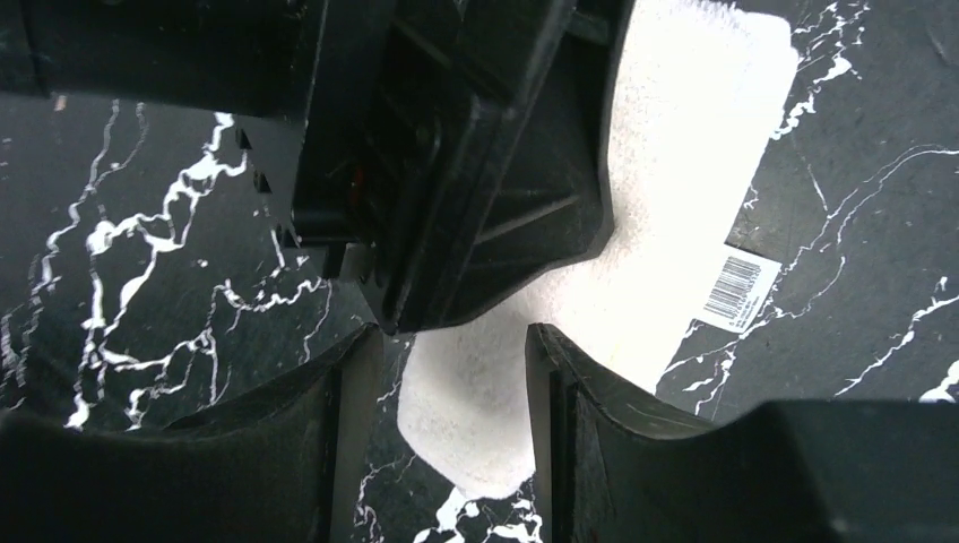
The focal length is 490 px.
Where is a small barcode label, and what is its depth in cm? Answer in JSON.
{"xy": [748, 277], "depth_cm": 18.8}
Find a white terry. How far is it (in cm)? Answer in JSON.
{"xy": [628, 317], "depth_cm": 17.9}
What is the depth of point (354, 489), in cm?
11.8
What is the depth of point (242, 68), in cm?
7.9
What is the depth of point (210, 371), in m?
0.248
